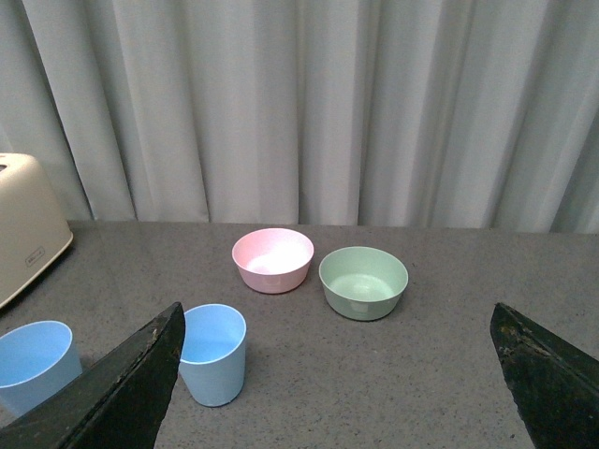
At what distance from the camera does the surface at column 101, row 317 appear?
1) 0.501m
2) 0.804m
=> 1)
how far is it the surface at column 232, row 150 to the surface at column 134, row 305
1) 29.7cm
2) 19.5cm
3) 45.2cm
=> 1)
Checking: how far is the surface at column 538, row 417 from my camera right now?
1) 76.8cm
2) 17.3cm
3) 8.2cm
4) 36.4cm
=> 3)
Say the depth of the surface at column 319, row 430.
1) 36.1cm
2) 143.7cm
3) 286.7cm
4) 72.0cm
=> 1)
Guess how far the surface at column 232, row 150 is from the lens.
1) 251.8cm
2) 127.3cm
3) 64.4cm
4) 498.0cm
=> 3)
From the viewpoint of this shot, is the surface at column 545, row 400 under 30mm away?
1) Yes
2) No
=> 2)
